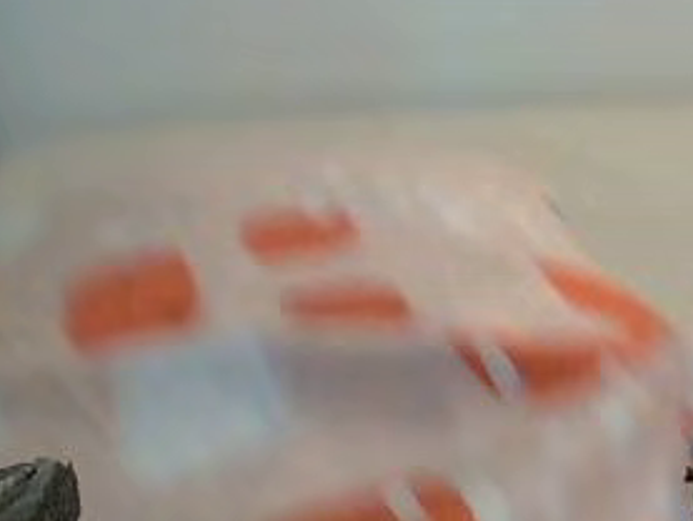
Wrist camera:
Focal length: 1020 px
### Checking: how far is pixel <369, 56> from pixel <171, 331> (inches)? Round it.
26

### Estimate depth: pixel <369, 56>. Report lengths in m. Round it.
0.94

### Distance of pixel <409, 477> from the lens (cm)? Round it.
25

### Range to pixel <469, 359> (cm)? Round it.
27

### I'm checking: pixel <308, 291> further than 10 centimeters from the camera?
Yep

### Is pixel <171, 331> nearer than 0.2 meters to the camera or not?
Nope

